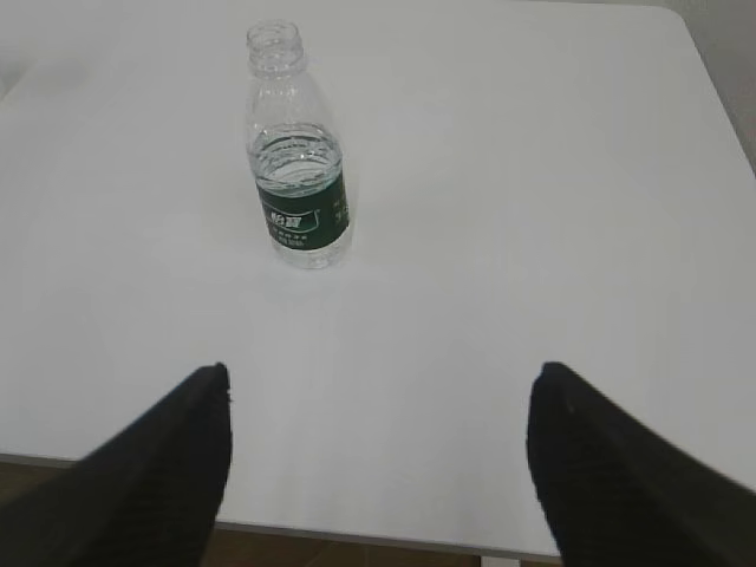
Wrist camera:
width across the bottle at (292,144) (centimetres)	5.5
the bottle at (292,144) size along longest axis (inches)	6.7
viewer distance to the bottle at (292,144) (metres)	0.349
